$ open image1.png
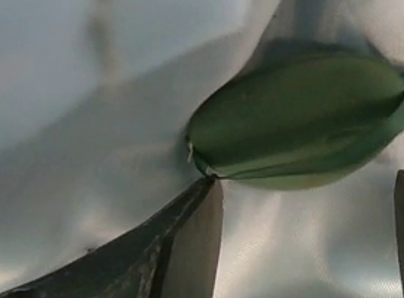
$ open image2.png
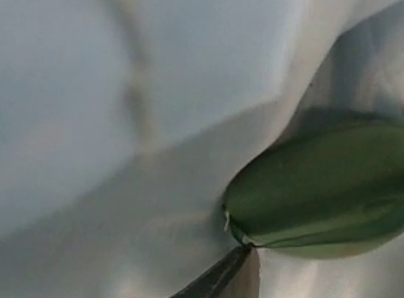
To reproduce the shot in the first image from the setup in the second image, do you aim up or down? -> down
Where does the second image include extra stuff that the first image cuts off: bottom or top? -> top
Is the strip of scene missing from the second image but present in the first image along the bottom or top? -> bottom
